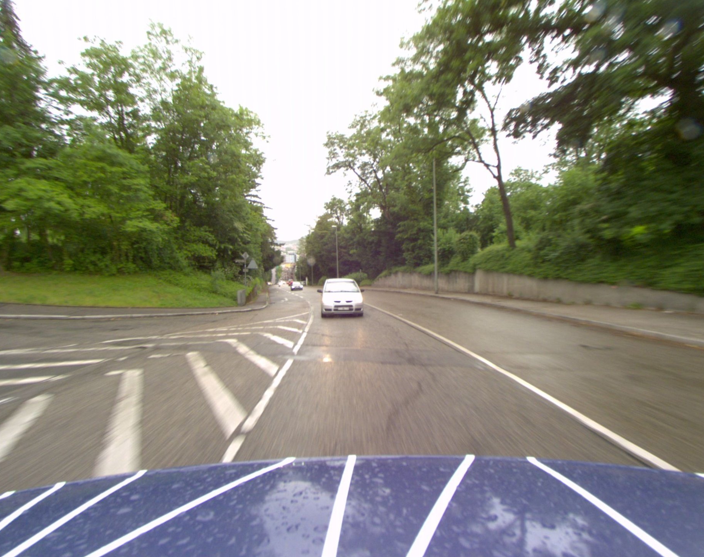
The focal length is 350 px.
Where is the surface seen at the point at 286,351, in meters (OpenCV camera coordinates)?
(-1.45, 1.62, 7.77)

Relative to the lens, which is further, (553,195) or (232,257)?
(232,257)

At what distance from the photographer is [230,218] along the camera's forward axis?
25.8 metres

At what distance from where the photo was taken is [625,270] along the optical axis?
11386 millimetres

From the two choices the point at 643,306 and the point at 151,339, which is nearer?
the point at 151,339

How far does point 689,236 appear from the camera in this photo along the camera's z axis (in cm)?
1029

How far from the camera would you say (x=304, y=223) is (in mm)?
79224

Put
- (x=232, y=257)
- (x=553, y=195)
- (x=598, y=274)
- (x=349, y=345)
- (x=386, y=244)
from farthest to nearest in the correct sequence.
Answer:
1. (x=386, y=244)
2. (x=232, y=257)
3. (x=553, y=195)
4. (x=598, y=274)
5. (x=349, y=345)

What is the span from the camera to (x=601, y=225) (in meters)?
11.4

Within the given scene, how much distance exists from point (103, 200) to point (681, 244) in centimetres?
2375

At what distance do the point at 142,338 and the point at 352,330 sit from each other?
6055 mm

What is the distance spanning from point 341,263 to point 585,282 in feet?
172

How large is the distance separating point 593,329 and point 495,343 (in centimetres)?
329

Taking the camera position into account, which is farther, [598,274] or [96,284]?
[96,284]

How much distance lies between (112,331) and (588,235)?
656 inches

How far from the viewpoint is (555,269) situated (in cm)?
1410

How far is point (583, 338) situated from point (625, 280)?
195 inches

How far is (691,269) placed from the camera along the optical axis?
9484mm

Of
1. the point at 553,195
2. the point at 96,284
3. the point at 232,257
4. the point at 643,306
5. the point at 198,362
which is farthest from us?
the point at 232,257

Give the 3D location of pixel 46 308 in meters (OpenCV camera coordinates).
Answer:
(-12.14, 1.18, 13.94)

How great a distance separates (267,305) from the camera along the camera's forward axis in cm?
2493

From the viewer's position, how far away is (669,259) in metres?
10.3

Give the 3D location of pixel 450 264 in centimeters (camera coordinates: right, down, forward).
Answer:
(712, -101, 2521)
